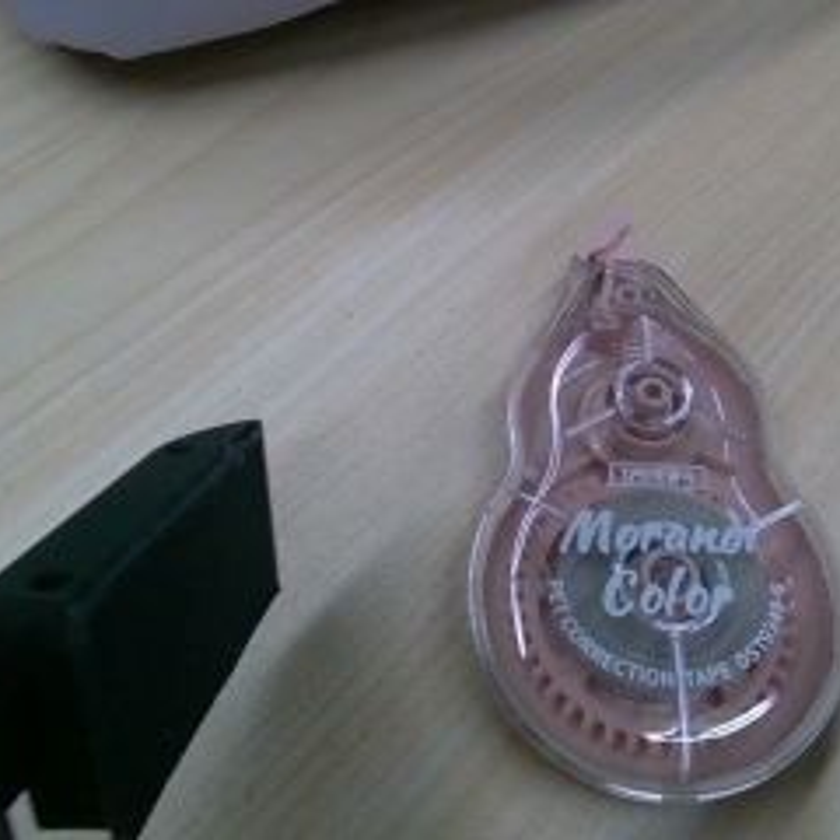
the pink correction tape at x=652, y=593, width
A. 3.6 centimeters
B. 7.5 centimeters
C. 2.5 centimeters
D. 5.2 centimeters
D

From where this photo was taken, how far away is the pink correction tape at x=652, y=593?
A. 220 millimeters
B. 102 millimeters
B

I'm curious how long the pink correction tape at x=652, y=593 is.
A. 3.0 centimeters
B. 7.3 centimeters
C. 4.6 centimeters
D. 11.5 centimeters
B

